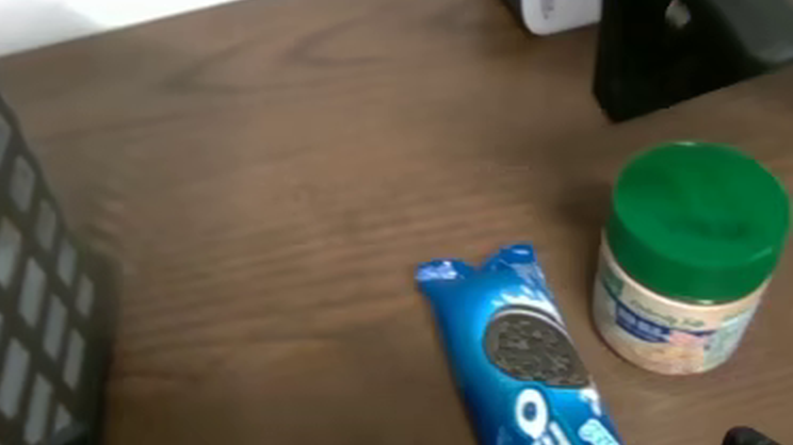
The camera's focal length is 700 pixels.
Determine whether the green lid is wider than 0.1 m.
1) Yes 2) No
2)
